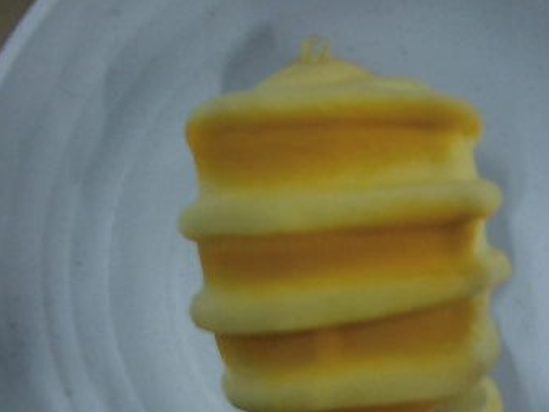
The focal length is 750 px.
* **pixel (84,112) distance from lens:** 16.6cm
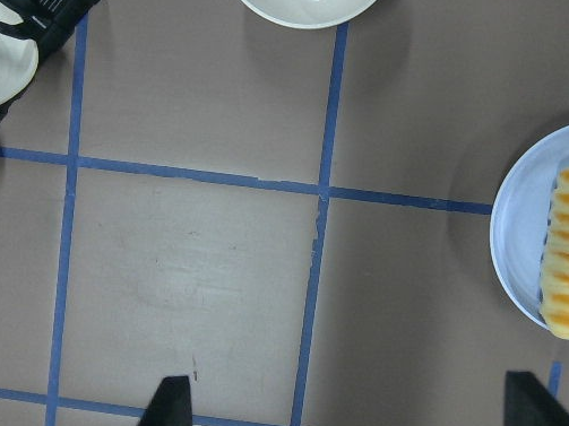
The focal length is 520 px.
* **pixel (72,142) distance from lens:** 50.2cm
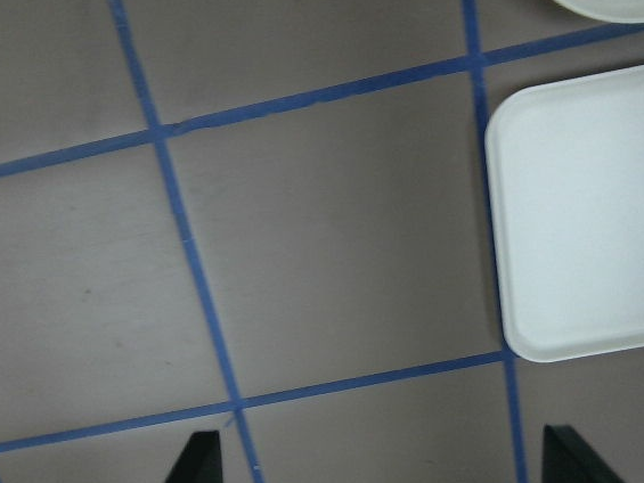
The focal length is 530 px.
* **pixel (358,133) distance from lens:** 39.6cm
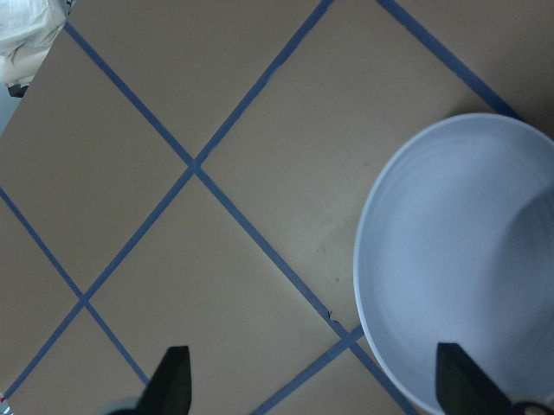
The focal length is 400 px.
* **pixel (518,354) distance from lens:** 29.5cm
